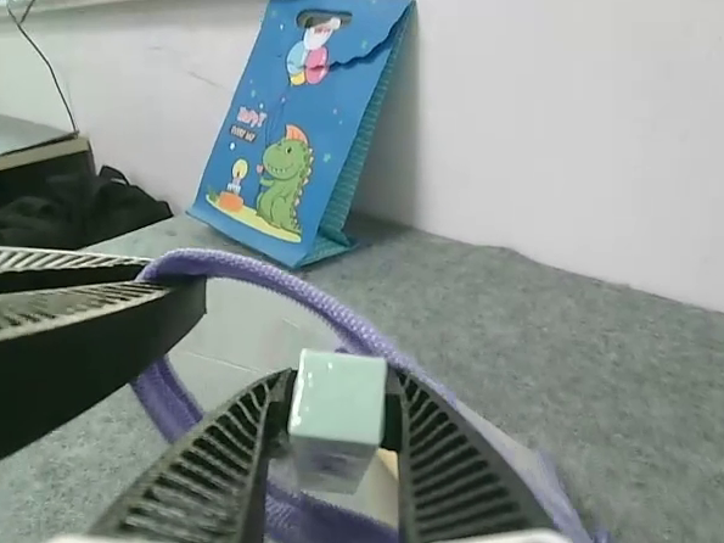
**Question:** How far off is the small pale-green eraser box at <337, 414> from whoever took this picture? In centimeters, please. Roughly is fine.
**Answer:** 11

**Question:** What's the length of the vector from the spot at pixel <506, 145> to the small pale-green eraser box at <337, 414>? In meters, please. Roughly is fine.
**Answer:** 0.42

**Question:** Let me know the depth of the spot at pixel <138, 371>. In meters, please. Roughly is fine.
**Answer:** 0.15

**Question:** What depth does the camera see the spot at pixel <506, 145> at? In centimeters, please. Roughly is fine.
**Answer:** 48

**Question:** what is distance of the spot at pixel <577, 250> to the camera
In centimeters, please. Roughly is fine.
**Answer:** 47

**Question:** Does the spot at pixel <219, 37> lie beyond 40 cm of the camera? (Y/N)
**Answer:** Y

